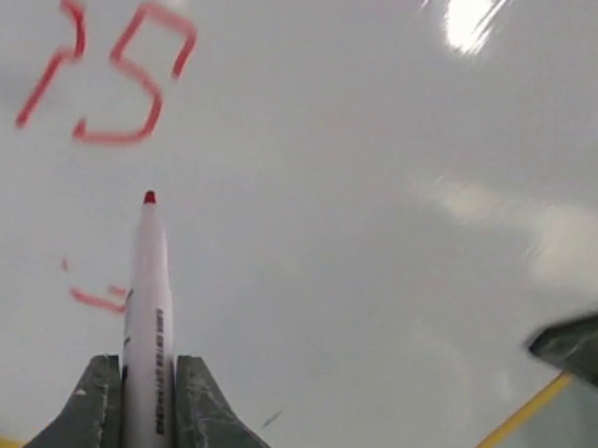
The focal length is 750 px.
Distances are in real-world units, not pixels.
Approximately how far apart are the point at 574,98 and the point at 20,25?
0.16m

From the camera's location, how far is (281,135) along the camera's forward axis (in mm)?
227

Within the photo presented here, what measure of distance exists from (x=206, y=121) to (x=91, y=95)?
0.03 m

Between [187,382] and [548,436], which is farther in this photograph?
[548,436]

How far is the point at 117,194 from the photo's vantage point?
224 millimetres

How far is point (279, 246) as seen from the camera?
0.829ft

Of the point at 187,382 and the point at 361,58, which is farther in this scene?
the point at 361,58

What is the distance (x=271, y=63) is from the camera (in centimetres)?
21.2

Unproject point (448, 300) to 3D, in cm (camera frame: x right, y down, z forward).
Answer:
(5.3, 2.9, 28.7)

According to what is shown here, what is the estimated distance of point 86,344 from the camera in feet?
0.84

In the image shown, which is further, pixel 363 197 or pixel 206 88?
pixel 363 197

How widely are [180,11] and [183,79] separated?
1.9cm

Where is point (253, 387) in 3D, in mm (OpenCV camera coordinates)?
(-18, 64, 290)

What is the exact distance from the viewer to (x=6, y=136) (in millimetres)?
204

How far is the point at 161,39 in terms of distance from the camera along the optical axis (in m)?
0.20

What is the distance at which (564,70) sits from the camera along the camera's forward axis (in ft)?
0.78

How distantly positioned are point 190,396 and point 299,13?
0.411ft

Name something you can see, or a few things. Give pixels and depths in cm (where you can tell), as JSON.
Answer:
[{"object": "short red stroke", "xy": [105, 304], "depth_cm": 24.8}, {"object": "white red-tipped marker", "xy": [147, 286]}]
